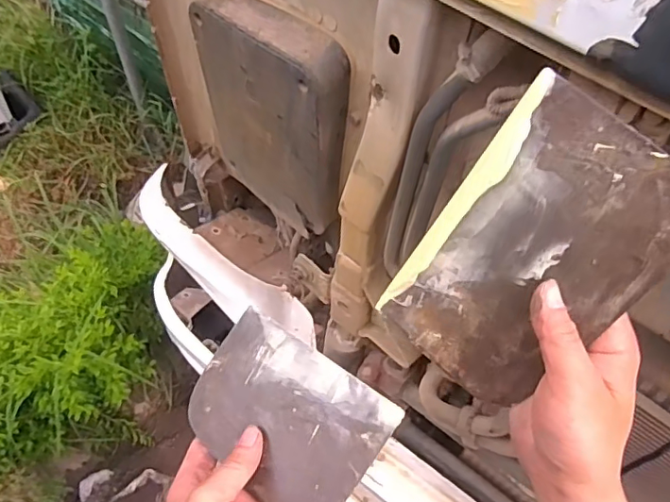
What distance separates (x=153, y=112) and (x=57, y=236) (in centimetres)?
72.2

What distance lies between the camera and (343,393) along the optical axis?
0.374 m

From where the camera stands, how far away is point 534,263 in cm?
32.4

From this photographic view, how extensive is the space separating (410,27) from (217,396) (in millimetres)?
364

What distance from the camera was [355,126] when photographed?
719 mm

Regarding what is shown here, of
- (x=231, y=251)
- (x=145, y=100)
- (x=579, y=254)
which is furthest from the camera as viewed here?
(x=145, y=100)

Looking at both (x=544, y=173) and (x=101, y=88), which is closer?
(x=544, y=173)

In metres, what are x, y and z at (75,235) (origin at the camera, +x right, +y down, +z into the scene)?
(-1.058, -0.061, 2.269)

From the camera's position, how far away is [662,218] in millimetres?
281

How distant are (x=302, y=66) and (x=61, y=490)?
1.950 metres

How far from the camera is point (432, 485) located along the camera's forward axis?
1.080 m

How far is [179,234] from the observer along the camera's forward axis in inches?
46.39

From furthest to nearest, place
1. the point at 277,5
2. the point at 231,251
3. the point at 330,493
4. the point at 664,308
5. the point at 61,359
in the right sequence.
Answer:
the point at 61,359 → the point at 231,251 → the point at 277,5 → the point at 664,308 → the point at 330,493

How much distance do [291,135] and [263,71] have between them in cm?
8.7

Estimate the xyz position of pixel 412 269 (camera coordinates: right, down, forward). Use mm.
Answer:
(52, 13, 372)

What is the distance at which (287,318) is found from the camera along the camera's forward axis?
1.184m

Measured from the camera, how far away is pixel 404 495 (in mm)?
1111

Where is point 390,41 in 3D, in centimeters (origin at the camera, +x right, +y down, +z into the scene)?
(5.3, -19.8, 53.4)

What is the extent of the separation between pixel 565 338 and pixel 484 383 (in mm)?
79

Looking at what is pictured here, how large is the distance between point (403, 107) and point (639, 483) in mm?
585

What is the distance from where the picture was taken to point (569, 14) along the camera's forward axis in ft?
1.186

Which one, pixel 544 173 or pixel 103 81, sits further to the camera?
pixel 103 81

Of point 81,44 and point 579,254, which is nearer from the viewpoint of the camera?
point 579,254
